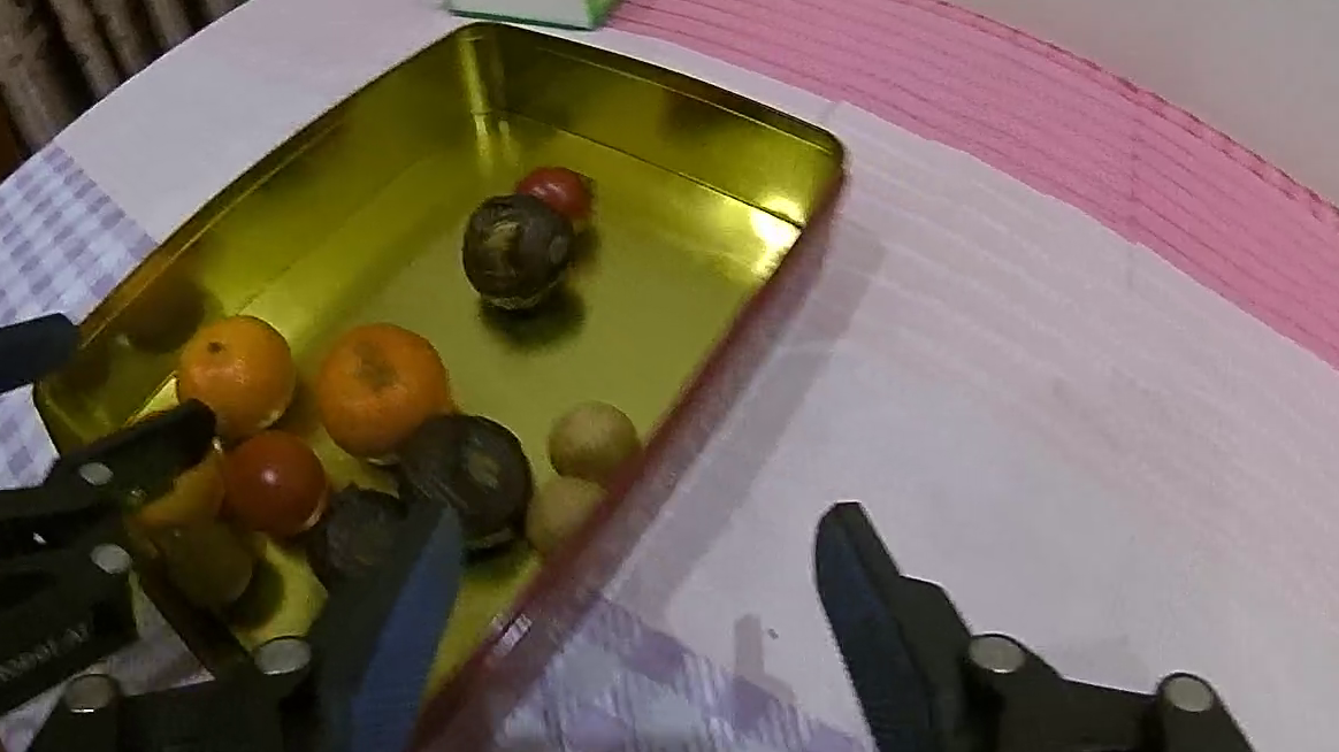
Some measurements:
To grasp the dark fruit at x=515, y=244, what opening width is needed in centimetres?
That'd be about 3.6 cm.
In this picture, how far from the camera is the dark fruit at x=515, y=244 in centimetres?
22.7 cm from the camera.
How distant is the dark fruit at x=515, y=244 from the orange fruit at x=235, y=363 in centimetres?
Somewhere around 9.9 cm.
